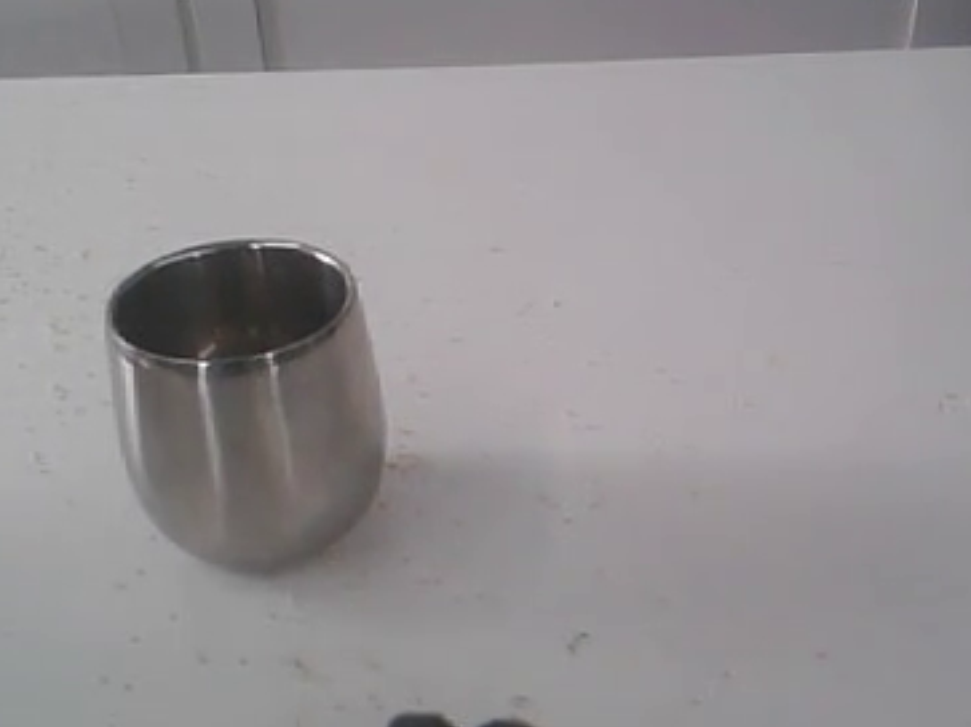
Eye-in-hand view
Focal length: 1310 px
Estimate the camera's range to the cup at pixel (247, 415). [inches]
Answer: 13.9 in
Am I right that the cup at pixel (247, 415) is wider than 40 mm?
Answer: yep
